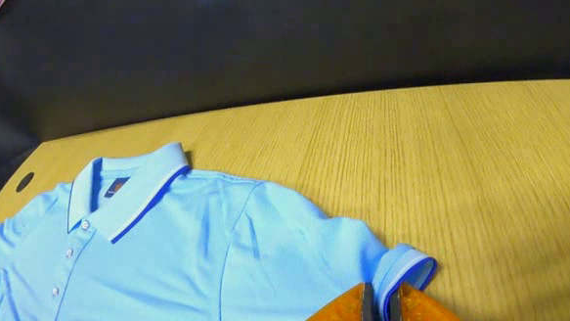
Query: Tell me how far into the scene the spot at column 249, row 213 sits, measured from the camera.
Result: 0.23 m.
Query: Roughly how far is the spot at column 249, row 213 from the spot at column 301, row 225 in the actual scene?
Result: 0.05 m.
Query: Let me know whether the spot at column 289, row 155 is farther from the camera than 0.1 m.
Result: Yes.
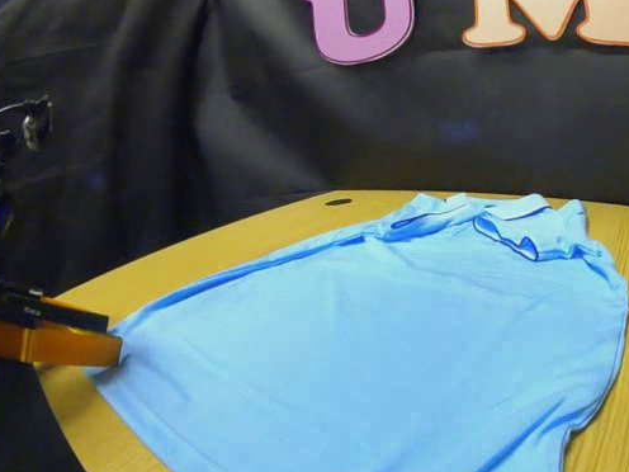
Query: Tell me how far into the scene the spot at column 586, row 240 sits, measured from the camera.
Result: 0.35 m.
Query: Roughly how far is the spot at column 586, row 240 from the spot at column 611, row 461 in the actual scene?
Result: 0.30 m.
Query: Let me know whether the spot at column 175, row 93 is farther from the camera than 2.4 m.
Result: No.
